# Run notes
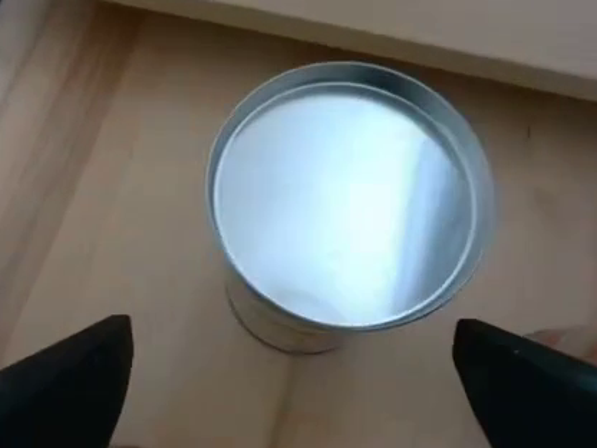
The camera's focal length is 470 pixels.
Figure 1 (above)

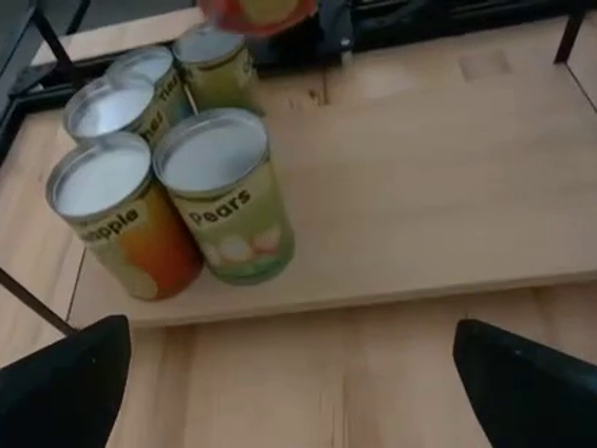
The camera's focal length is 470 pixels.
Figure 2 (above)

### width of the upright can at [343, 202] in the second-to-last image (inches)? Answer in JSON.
{"result_in": 2.8}

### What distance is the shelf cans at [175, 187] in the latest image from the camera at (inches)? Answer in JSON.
{"result_in": 10.1}

